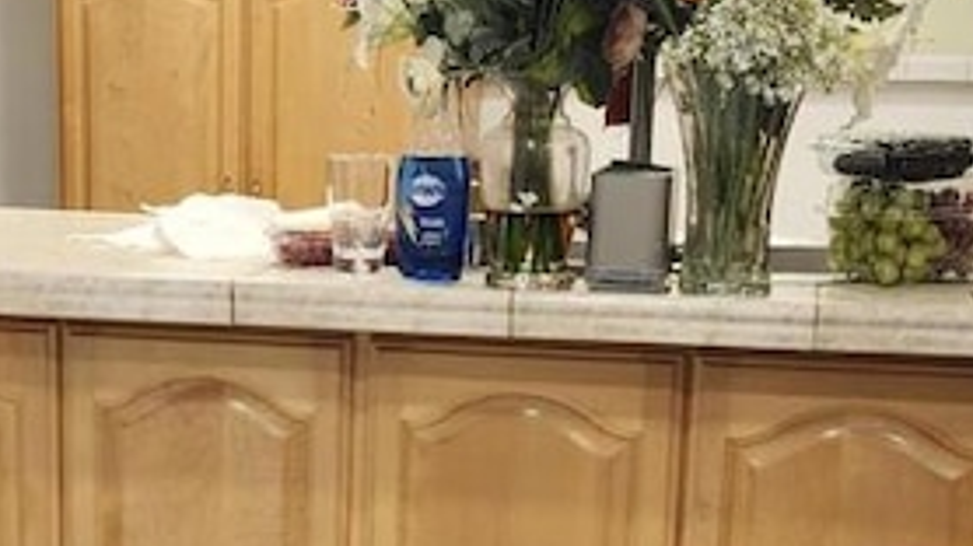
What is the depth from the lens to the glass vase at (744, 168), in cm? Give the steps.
Edges: (737, 85), (737, 295)
Real size across the line of sight ≈ 25.4 cm
Apparent size = 295 - 85 = 210 px
Focal length ≈ 2040 px
Distance from the camera = focal length * real size / apparent size = 2040 * 25.4 / 210 = 246.7 cm
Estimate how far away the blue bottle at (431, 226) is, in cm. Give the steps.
Edges: (434, 153), (429, 283)
Real size across the line of sight ≈ 16.4 cm
Apparent size = sqrt((434 - 429)^2 + (283 - 153)^2) = 130 px
Distance from the camera = focal length * real size / apparent size = 2040 * 16.4 / 130 = 257.4 cm
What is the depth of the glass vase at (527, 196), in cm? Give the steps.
Edges: (534, 82), (534, 284)
Real size across the line of sight ≈ 25.6 cm
Apparent size = 284 - 82 = 202 px
Distance from the camera = focal length * real size / apparent size = 2040 * 25.6 / 202 = 258.5 cm
